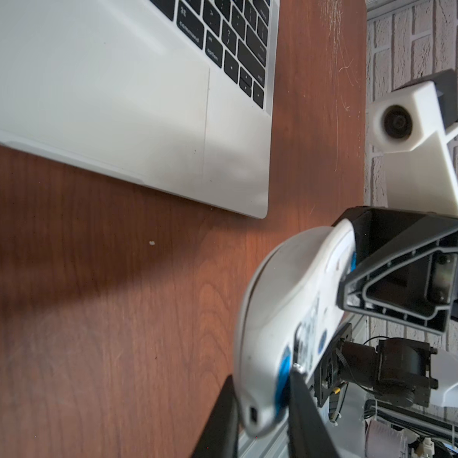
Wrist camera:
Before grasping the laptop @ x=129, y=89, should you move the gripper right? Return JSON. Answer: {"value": false}
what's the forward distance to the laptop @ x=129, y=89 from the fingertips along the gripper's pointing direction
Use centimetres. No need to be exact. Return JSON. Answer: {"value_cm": 8}
